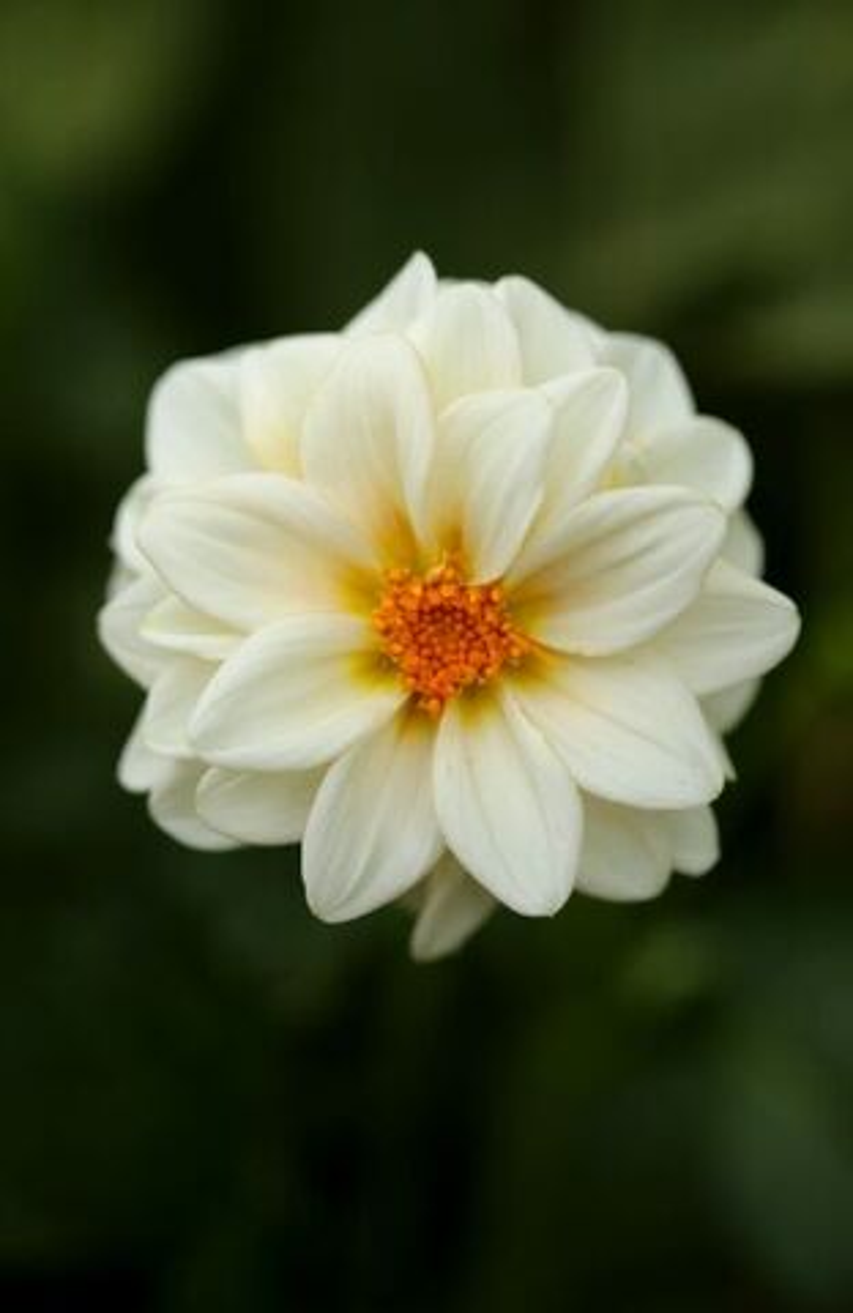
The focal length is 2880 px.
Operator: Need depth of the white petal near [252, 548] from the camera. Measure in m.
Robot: The camera is 0.341 m from the white petal near [252, 548].
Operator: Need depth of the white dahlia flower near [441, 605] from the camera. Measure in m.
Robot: The camera is 0.345 m from the white dahlia flower near [441, 605].
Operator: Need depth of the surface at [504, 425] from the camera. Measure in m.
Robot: The camera is 0.333 m from the surface at [504, 425].
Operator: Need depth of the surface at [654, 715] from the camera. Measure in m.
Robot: The camera is 0.336 m from the surface at [654, 715].
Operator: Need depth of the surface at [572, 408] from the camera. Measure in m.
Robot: The camera is 0.337 m from the surface at [572, 408].
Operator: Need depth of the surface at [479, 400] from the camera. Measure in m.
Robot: The camera is 0.336 m from the surface at [479, 400].
